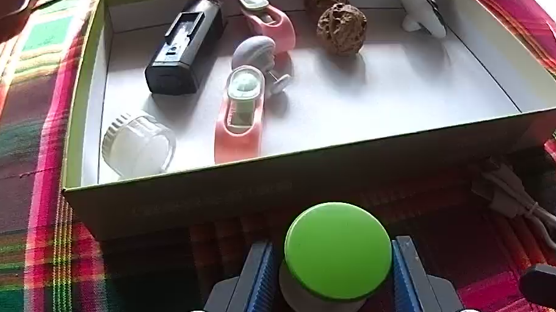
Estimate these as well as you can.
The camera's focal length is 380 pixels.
Going sideways from the left border of the picture to the wrinkled walnut-like ball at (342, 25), would the path cross the black battery at (183, 58)'s horizontal position? Answer: yes
If this photo were rotated 90 degrees counterclockwise, would the black battery at (183, 58) be below or above the wrinkled walnut-like ball? Answer: below
